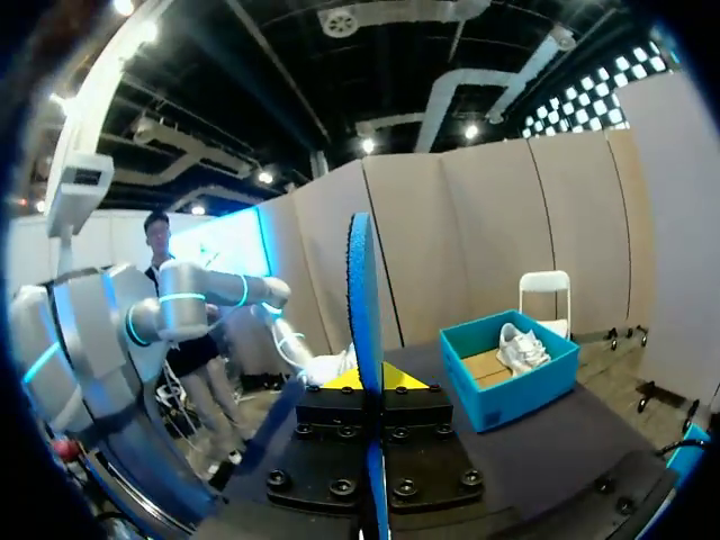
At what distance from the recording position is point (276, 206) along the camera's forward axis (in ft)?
6.535

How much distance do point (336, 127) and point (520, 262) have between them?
460.7 cm

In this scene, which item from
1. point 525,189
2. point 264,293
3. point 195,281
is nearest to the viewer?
point 195,281

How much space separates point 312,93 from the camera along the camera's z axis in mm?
3319

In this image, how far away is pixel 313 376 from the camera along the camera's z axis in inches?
22.03

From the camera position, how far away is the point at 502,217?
1.682 metres

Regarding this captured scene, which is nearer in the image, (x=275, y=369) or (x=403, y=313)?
(x=403, y=313)

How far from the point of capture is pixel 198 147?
2.985 meters

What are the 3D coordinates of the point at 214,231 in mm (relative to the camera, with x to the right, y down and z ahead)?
(-1497, -421, 1802)

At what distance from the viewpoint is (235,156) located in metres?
3.924

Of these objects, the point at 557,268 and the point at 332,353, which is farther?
the point at 332,353

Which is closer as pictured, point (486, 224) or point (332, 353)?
point (486, 224)

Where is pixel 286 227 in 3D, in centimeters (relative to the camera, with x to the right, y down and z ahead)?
(-82.0, -44.7, 203.6)

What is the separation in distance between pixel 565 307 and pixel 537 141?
142.4 centimetres

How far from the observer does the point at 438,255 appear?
71.39 inches

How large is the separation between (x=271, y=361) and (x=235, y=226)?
4.854ft

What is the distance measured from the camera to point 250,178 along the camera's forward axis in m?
4.443

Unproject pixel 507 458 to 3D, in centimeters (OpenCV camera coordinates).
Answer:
(27.8, 38.2, 32.8)

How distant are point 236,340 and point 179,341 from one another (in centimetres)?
220.9

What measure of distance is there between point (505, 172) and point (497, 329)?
4.736ft

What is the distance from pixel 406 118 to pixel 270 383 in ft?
16.605

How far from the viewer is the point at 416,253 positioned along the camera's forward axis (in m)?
1.771

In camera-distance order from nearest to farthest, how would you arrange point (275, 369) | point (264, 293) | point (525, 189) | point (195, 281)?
point (195, 281)
point (264, 293)
point (525, 189)
point (275, 369)
